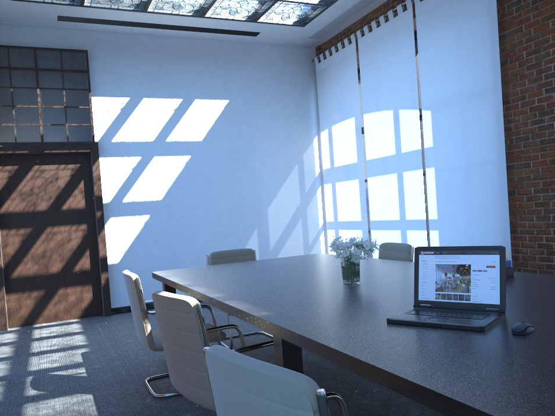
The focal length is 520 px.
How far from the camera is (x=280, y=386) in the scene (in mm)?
1186

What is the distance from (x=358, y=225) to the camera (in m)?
7.79

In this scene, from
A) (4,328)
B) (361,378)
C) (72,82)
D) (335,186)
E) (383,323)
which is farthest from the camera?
(335,186)

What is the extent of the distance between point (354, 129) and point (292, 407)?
6.86m

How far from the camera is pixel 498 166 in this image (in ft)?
17.5

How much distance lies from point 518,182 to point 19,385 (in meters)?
4.97

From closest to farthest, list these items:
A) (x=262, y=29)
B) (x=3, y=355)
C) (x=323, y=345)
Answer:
1. (x=323, y=345)
2. (x=3, y=355)
3. (x=262, y=29)

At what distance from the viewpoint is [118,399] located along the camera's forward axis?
3.76 metres

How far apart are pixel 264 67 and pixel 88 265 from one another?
4.08 m

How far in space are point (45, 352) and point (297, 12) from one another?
17.5 feet

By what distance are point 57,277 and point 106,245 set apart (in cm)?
77

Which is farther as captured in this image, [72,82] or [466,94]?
[72,82]

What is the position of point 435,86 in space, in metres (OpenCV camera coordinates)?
(1.85, -1.42, 6.12)

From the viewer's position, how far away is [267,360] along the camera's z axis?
4517mm

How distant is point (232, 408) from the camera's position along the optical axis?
4.59 ft

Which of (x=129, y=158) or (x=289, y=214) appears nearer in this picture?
(x=129, y=158)

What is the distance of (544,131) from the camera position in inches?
193

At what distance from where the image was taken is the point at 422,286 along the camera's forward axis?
2289 mm

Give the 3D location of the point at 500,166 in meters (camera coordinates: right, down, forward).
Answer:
(2.28, -0.43, 5.31)

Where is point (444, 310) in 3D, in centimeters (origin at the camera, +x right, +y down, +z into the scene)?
(70, 43, 217)

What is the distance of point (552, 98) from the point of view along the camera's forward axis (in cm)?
483

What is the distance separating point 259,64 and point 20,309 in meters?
5.03

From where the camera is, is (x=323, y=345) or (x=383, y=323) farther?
(x=383, y=323)
